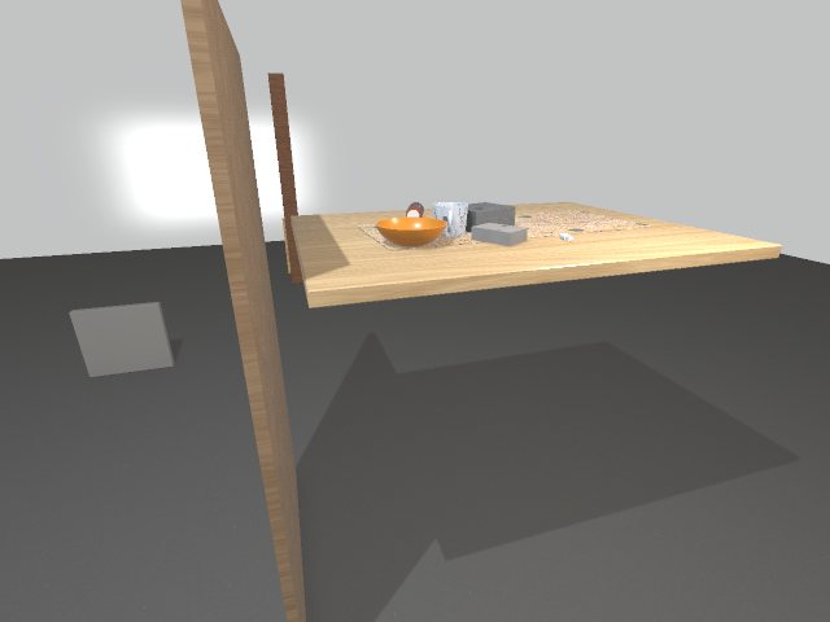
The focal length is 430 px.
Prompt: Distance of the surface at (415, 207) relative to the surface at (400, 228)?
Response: Roughly 0.18 meters

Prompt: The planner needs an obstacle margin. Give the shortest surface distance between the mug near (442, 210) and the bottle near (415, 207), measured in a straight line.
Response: Roughly 0.09 meters

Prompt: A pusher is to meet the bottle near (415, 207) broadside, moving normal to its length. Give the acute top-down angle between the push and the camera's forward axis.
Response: Roughly 86 deg

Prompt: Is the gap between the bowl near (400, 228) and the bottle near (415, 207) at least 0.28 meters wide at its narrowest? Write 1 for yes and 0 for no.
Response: 0

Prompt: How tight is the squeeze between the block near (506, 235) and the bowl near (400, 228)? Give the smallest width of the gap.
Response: Roughly 0.06 meters

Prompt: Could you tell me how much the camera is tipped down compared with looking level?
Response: Roughly 22 deg

